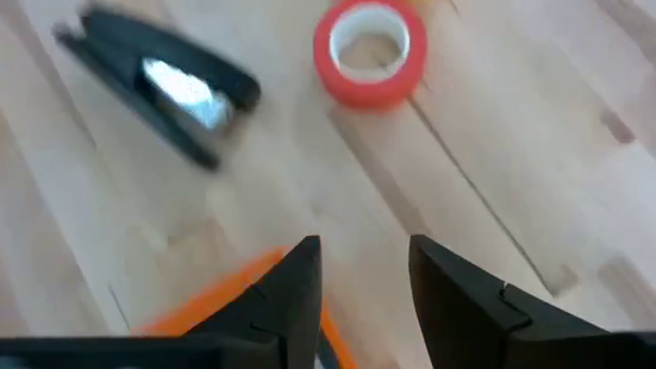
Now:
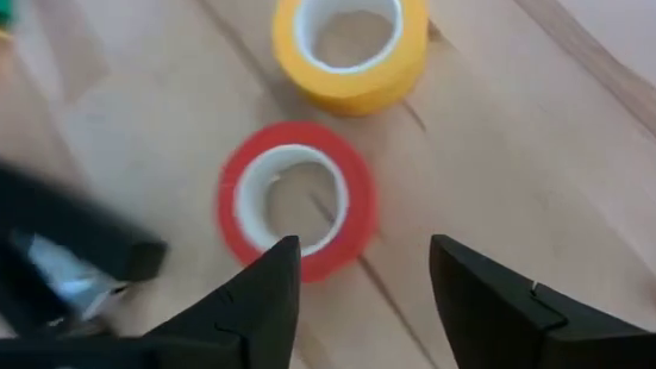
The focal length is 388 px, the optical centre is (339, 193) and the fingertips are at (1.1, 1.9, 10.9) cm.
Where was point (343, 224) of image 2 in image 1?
[403, 64]
